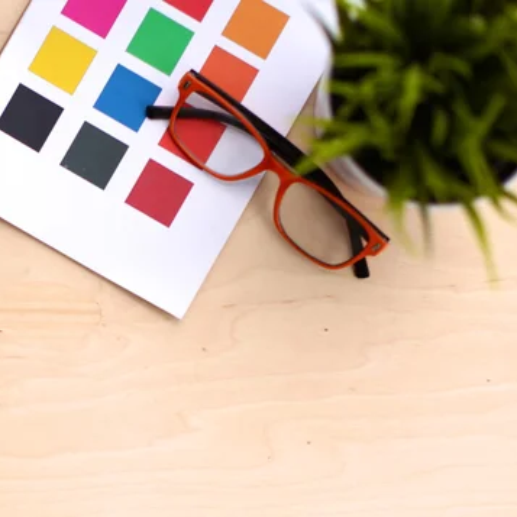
> Report the depth value at the eyeglasses. No need to be exact.
about 730 mm
> Longest visible extent of the eyeglasses? No need to be exact.
about 155 mm
